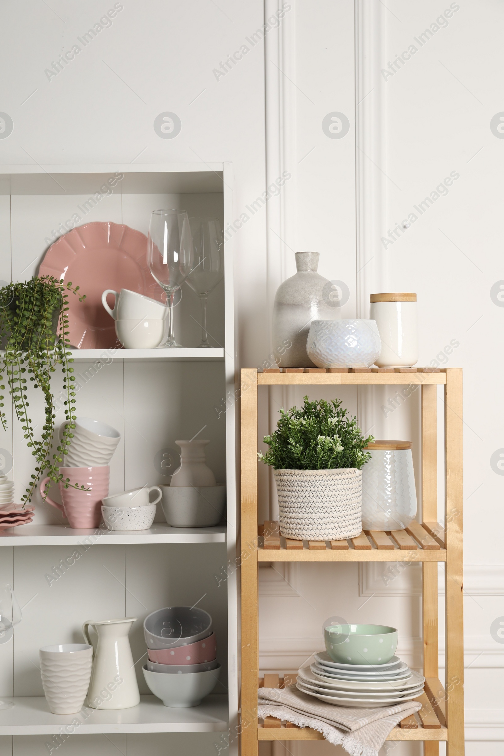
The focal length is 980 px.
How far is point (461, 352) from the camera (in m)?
1.86
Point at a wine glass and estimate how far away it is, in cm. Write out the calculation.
Pixel: (170, 255)
Endpoints: (168, 210), (171, 348)
Size in the image = sqrt((171 - 168)**2 + (348 - 210)**2) = 138 px
True size ~ 23.5 cm
Distance from the camera = focal length * true size / size in the image = 980 * 23.5 / 138 = 166.9 cm
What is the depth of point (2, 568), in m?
1.84
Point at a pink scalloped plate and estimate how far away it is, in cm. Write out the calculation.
Pixel: (99, 274)
Endpoints: (85, 348), (108, 222)
Size in the image = sqrt((108 - 85)**2 + (348 - 222)**2) = 128 px
True size ~ 23.8 cm
Distance from the camera = focal length * true size / size in the image = 980 * 23.8 / 128 = 182.2 cm
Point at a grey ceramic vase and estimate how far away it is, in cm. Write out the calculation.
Pixel: (300, 311)
Endpoints: (287, 367), (314, 252)
Size in the image = sqrt((314 - 287)**2 + (367 - 252)**2) = 118 px
True size ~ 19.9 cm
Distance from the camera = focal length * true size / size in the image = 980 * 19.9 / 118 = 165.3 cm
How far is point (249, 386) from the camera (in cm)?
157.3
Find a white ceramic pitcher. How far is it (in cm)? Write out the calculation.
Pixel: (112, 665)
Endpoints: (109, 619), (115, 708)
Size in the image = sqrt((115 - 109)**2 + (708 - 619)**2) = 89 px
True size ~ 15.7 cm
Distance from the camera = focal length * true size / size in the image = 980 * 15.7 / 89 = 172.9 cm
